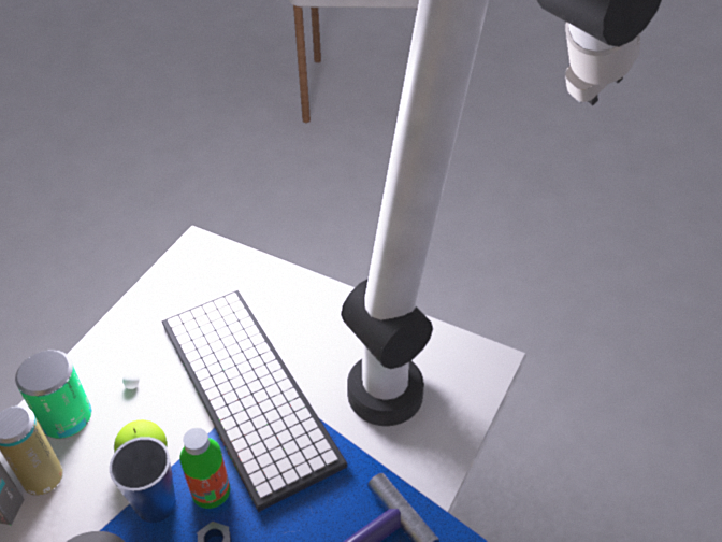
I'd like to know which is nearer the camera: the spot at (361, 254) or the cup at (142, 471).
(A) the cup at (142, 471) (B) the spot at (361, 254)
A

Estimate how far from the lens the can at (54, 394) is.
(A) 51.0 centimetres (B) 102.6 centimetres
B

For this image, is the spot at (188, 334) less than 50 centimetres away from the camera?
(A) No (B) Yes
A

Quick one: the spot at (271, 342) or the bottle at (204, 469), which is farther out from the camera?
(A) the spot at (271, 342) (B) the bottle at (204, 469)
A

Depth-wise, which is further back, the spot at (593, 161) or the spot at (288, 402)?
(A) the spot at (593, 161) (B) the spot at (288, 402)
A

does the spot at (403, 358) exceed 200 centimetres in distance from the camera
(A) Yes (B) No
B

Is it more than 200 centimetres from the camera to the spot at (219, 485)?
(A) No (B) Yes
A

